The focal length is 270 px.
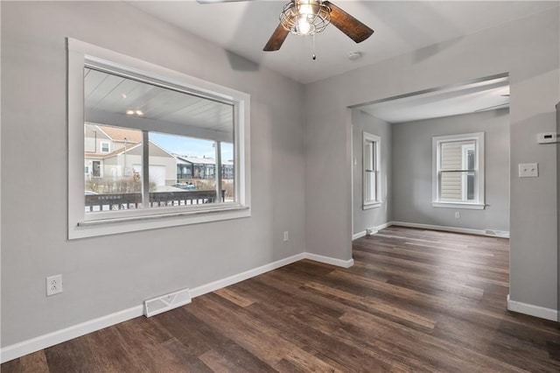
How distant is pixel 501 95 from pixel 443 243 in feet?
8.70

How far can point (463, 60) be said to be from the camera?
265 centimetres

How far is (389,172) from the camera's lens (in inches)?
264

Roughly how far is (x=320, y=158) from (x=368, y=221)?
8.82ft

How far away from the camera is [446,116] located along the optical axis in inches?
233

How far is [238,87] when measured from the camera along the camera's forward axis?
306 cm

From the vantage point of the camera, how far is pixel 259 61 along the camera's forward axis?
3.21m

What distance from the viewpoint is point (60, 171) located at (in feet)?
6.25

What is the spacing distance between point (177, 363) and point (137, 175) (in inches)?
61.3

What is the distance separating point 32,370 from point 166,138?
6.30 feet

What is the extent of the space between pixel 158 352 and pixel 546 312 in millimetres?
3062

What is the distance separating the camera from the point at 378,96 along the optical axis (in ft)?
10.6

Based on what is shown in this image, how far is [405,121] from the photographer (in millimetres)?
6430

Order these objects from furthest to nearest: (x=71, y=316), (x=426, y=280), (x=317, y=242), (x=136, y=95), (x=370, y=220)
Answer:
(x=370, y=220) > (x=317, y=242) > (x=426, y=280) > (x=136, y=95) > (x=71, y=316)

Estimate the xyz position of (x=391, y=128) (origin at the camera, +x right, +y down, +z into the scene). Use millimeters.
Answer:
(2803, -1462, 6742)

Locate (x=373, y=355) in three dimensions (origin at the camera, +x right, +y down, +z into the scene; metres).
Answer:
(0.61, 1.11, 1.76)

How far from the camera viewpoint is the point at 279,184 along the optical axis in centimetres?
358

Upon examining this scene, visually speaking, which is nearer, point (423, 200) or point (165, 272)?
point (165, 272)

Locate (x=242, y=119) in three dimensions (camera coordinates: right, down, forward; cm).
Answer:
(-43, -78, 313)

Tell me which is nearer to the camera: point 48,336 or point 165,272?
point 48,336

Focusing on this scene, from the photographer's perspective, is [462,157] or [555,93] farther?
[462,157]

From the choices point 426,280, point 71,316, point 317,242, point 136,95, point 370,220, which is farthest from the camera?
point 370,220

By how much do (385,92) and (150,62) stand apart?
2.52m
